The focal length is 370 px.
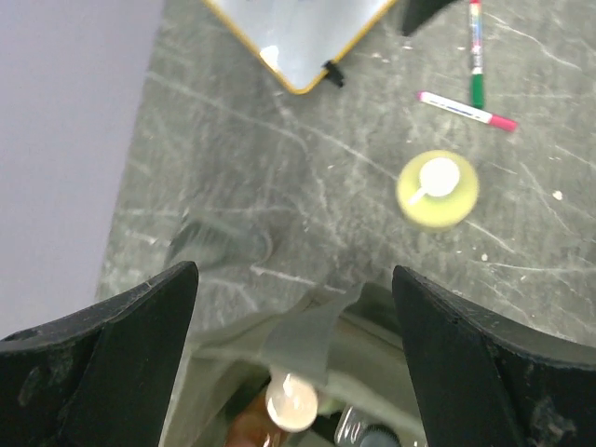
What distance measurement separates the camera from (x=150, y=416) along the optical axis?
0.104 m

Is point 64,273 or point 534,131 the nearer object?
point 534,131

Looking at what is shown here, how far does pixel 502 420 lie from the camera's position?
0.240 ft

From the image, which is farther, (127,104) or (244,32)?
(127,104)

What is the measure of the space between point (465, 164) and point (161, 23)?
22.08 inches

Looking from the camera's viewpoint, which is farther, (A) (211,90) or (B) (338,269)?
(A) (211,90)

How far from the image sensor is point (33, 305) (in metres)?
0.523

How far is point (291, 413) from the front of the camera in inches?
12.10

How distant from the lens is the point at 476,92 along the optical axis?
1.457ft

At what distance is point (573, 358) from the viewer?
0.223 ft

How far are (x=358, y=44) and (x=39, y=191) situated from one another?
19.11 inches

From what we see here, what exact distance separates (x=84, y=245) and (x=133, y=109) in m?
0.241

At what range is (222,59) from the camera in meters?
0.576

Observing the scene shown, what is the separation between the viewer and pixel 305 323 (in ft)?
0.751

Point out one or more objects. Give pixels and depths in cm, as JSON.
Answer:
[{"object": "beige cap", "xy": [291, 401], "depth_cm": 30.8}, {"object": "strap", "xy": [312, 330], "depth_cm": 22.0}]

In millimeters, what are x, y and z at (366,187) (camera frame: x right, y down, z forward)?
(92, -51, 487)

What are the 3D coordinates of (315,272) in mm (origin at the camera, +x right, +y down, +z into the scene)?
(25, 63, 500)

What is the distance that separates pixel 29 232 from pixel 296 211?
0.369 metres
